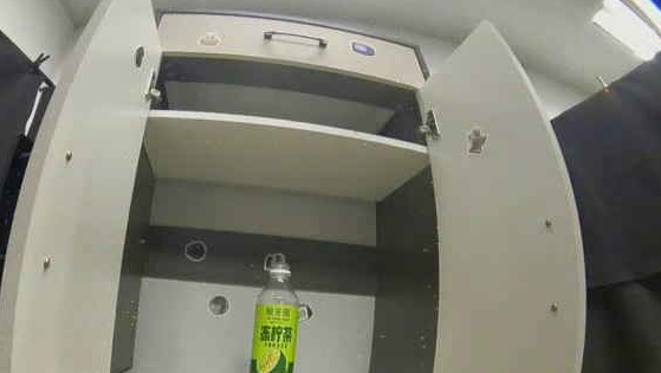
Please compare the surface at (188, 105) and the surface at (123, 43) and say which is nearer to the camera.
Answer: surface at (123, 43)
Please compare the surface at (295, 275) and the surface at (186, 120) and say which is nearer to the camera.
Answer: surface at (186, 120)
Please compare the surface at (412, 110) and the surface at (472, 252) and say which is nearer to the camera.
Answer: surface at (472, 252)
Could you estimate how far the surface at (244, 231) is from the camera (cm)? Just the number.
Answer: 72.0
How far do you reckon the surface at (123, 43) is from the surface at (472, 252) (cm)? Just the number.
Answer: 50.4
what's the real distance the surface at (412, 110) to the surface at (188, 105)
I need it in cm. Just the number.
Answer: 44.1
